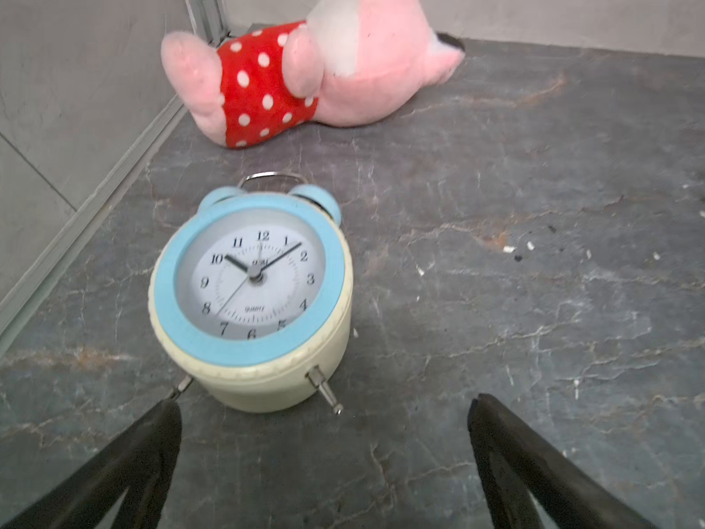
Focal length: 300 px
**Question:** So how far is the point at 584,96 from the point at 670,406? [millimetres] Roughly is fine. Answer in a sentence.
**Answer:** Going straight from the point at 584,96 to the point at 670,406 covers 249 millimetres.

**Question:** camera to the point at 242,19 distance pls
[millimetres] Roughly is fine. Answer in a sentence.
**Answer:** The point at 242,19 lies at roughly 364 millimetres from the camera.

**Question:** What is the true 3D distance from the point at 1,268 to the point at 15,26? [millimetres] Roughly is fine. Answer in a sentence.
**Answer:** The direct distance between the point at 1,268 and the point at 15,26 works out to 164 millimetres.

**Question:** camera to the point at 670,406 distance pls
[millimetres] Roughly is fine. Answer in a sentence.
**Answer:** Seen from the camera, the point at 670,406 lies at a depth of 152 millimetres.

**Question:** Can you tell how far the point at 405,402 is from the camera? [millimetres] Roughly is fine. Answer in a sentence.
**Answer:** The range from the camera to the point at 405,402 is 143 millimetres.

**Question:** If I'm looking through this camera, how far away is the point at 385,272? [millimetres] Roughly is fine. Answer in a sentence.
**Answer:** The distance from the camera to the point at 385,272 is 176 millimetres.

